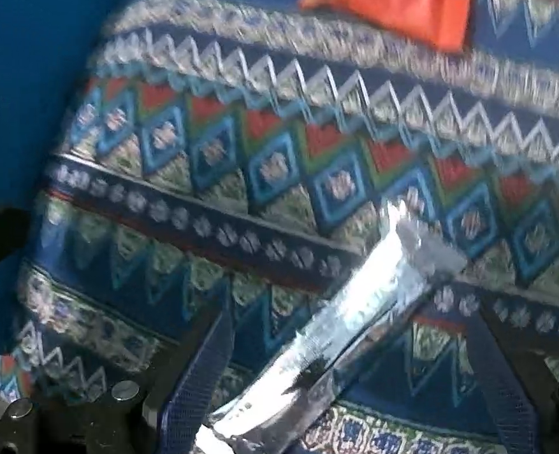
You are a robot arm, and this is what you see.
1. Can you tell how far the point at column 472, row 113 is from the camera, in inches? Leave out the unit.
7.3
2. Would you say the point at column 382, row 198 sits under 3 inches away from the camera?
no
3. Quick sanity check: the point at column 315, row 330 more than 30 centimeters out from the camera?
no
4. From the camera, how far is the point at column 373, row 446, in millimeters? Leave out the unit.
164
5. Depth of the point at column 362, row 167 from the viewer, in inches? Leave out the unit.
7.8
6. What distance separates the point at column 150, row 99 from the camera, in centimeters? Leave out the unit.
22.4
